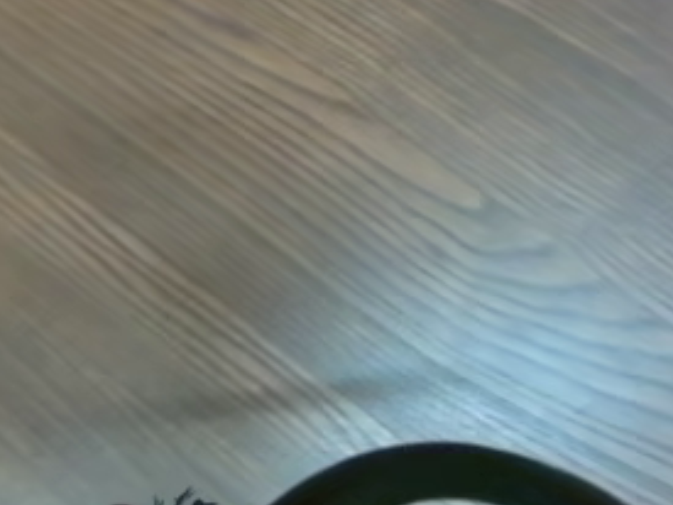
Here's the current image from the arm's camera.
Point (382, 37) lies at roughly 428 mm from the camera.
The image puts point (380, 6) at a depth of 430 mm.
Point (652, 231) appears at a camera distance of 428 mm.
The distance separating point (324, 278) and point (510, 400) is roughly 108 mm.
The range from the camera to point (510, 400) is 415 mm.
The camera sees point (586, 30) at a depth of 436 mm.
